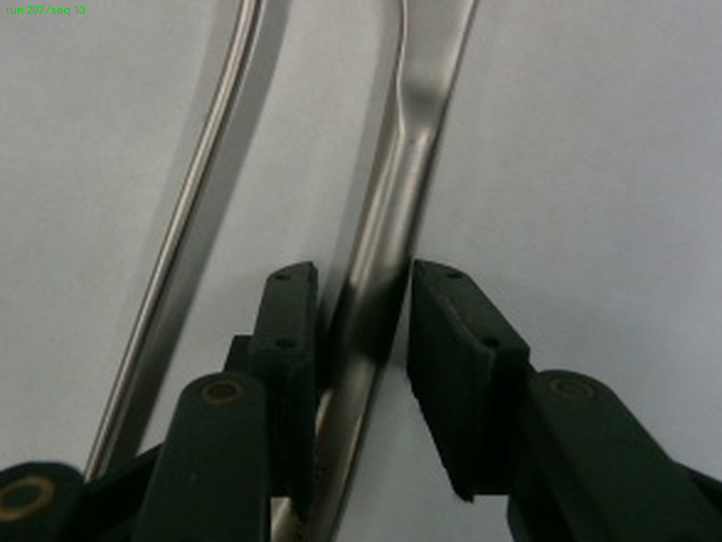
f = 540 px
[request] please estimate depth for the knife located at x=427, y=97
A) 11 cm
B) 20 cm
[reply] A
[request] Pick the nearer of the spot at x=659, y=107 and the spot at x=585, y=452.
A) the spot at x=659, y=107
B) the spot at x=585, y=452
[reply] B
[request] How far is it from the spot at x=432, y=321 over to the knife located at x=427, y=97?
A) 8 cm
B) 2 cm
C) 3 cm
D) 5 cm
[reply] D
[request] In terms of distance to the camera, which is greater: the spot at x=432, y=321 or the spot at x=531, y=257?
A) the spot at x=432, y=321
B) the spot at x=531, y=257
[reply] B
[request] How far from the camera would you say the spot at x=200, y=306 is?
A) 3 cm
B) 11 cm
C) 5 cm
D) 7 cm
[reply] B
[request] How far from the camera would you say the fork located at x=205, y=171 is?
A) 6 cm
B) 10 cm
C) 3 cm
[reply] B
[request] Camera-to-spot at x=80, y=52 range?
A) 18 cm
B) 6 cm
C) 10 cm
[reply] C
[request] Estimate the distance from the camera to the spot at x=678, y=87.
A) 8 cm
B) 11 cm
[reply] B
